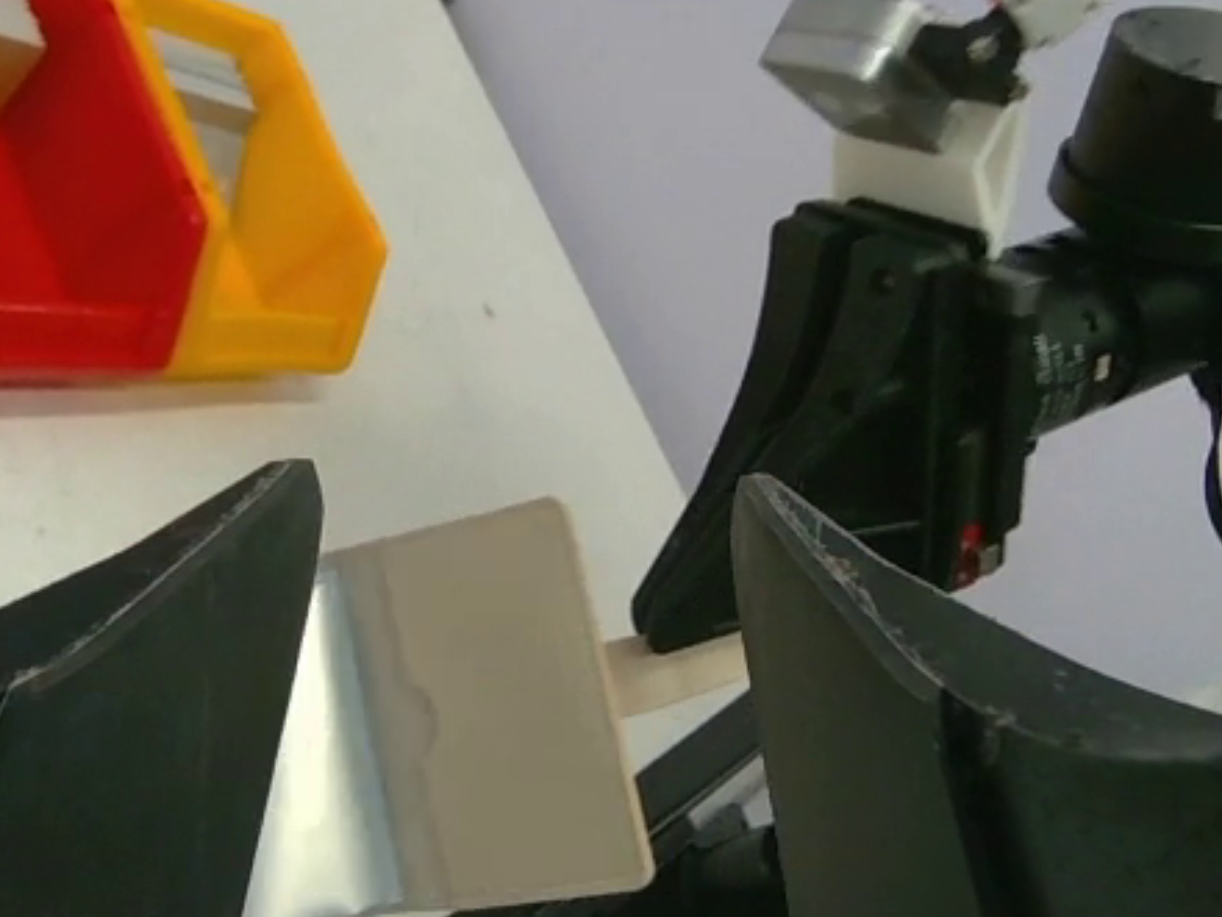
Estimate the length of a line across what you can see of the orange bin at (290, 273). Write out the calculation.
Actual span: about 18.3 cm
Edges: (223, 2), (287, 369)
Span in pixels = sqrt((287 - 223)^2 + (369 - 2)^2) = 373 px
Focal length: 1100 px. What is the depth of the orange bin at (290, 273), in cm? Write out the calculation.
Distance = focal length * actual span / span in pixels = 1100 * 18.3 / 373 = 54.0 cm
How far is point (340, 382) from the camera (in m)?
0.586
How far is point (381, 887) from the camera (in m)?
0.282
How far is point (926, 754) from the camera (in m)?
0.070
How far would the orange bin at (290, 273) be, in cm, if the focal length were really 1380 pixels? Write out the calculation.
Distance = focal length * actual span / span in pixels = 1380 * 18.3 / 373 = 67.7 cm
